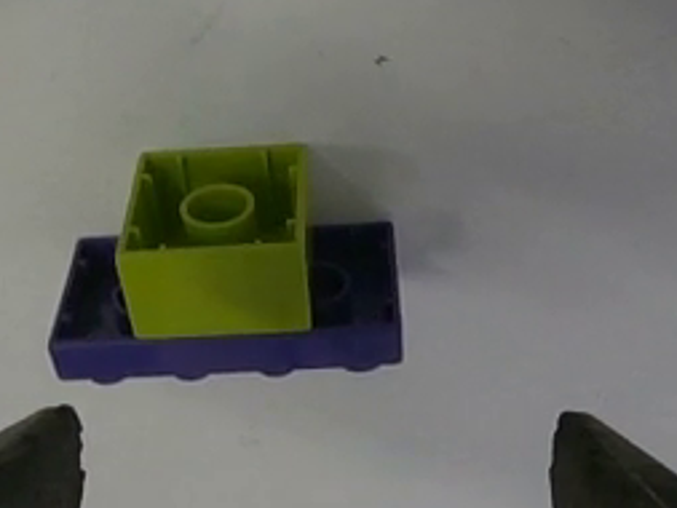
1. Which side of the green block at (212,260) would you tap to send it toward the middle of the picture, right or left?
left
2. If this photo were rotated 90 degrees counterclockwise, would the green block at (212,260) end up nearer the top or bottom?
bottom
